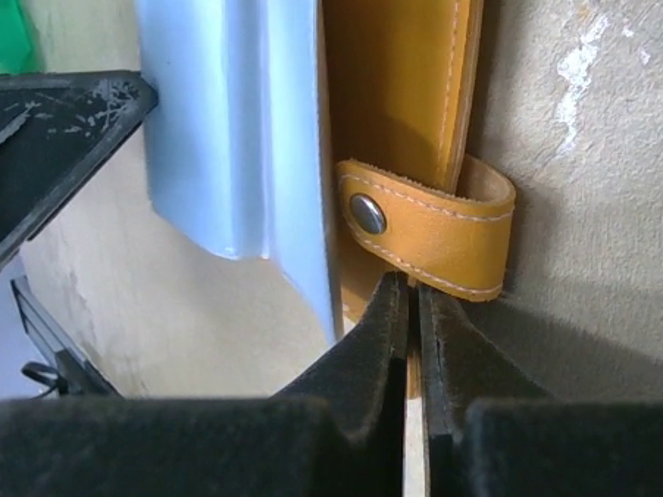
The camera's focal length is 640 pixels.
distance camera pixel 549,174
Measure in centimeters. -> 11.3
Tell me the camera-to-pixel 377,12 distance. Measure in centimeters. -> 12.9
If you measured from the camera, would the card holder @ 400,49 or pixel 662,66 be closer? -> pixel 662,66
